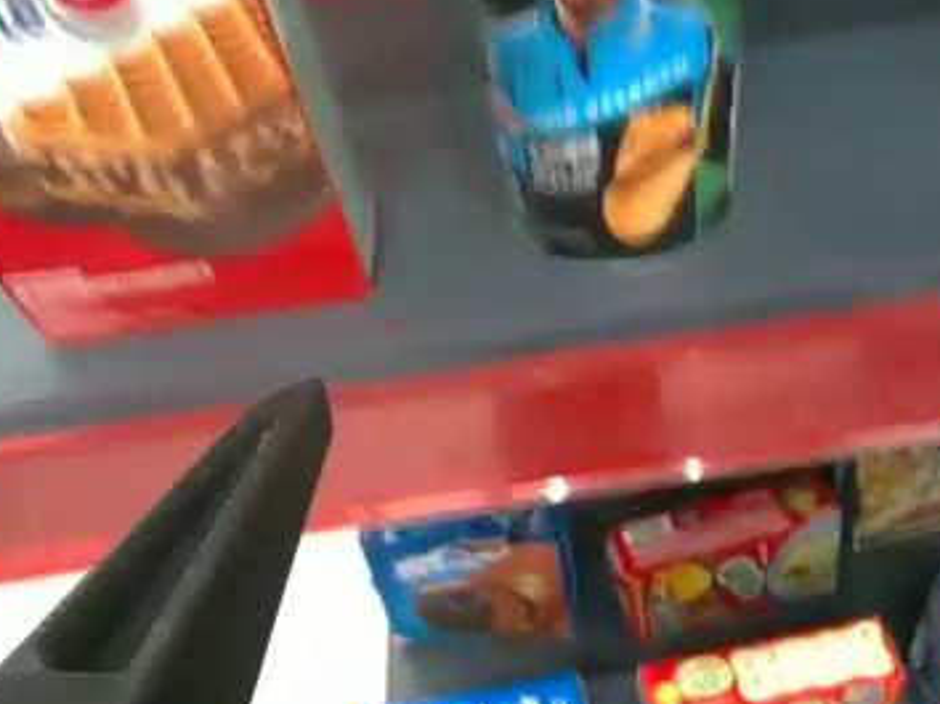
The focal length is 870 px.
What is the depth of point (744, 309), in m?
0.233
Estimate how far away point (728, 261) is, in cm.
24.1
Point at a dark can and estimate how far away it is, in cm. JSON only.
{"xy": [612, 49], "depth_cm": 19.7}
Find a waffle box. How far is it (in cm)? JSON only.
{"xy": [115, 160], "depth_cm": 20.5}
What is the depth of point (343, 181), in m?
0.231
